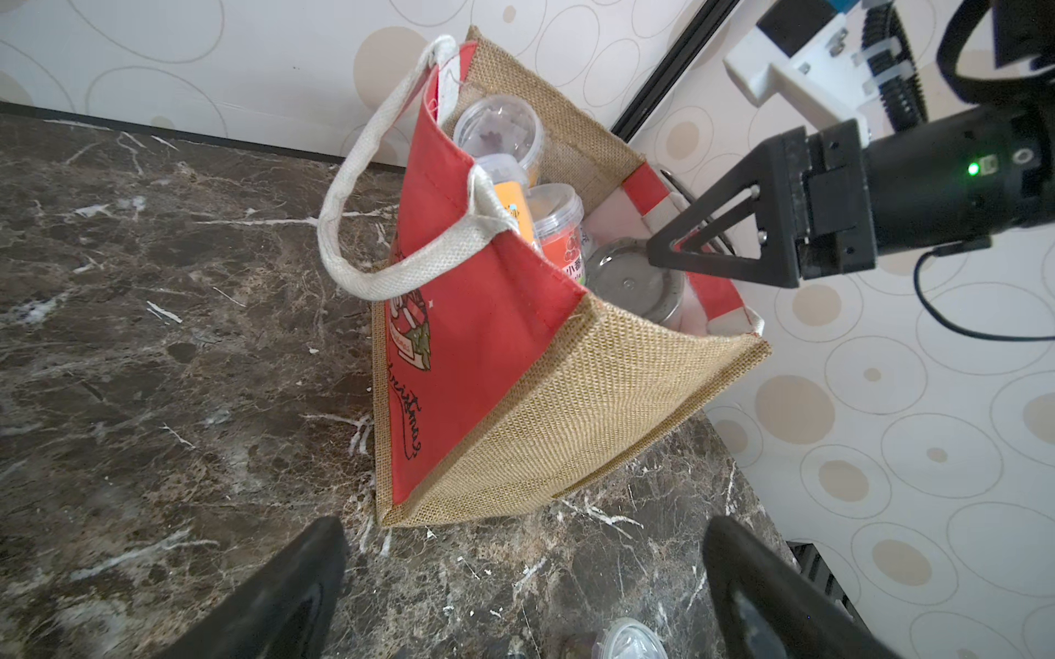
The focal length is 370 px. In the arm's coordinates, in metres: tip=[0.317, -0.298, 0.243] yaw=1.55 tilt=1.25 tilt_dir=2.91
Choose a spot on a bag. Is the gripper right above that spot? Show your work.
Bag: pixel (529, 385)
Going straight down, the gripper lands at: (339, 622)
Error right in the image ≈ 0.023 m
Error up in the image ≈ 0.068 m
Image right, in the arm's axes = (cos(yaw), sin(yaw)) = (cos(1.55), sin(1.55)) = (0.021, 1.000)
Image up, in the arm's axes = (-sin(yaw), cos(yaw)) = (-1.000, 0.021)
Move = error right · image right + error up · image up = 0.023 · (0.021, 1.000) + 0.068 · (-1.000, 0.021) = (-0.068, 0.024) m
Goal = tip + move = (0.317, -0.298) + (-0.068, 0.024) = (0.249, -0.274) m
Length of the move = √((-0.068)² + 0.024²) = 0.072 m
Lined up (within 0.02 m)? 0.072 ≥ 0.02, so no
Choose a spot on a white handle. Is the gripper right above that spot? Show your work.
White handle: pixel (485, 221)
Going straight down, the gripper lands at: (339, 622)
Error right in the image ≈ -0.021 m, after correcting for the viewing angle (in raw pixels, the point is right of the landing spot)
Error up in the image ≈ 0.110 m
Image right, in the arm's axes = (cos(yaw), sin(yaw)) = (cos(1.55), sin(1.55)) = (0.021, 1.000)
Image up, in the arm's axes = (-sin(yaw), cos(yaw)) = (-1.000, 0.021)
Move = error right · image right + error up · image up = -0.021 · (0.021, 1.000) + 0.110 · (-1.000, 0.021) = (-0.110, -0.019) m
Goal = tip + move = (0.317, -0.298) + (-0.110, -0.019) = (0.207, -0.317) m
Length of the move = √((-0.110)² + (-0.019)²) = 0.112 m
Lined up (within 0.02 m)? 0.112 ≥ 0.02, so no
